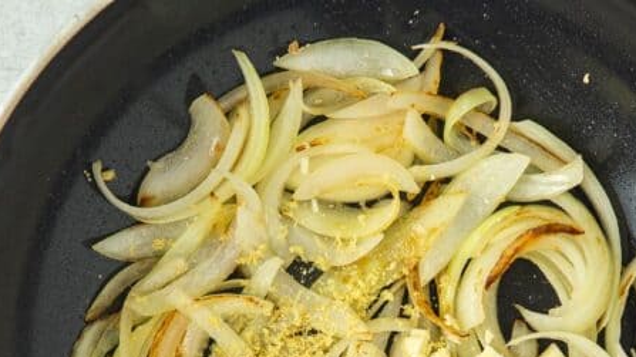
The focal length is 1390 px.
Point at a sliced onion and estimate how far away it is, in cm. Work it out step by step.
Location: (191, 196)
Endpoints: (124, 212), (246, 137)
Size in the image = sqrt((246 - 124)^2 + (212 - 137)^2) = 143 px
Real size: about 4.3 cm
Depth = focal length * real size / size in the image = 1390 * 4.3 / 143 = 41.8 cm
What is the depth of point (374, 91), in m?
0.422
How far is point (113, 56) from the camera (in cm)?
40.6
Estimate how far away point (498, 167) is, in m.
0.419
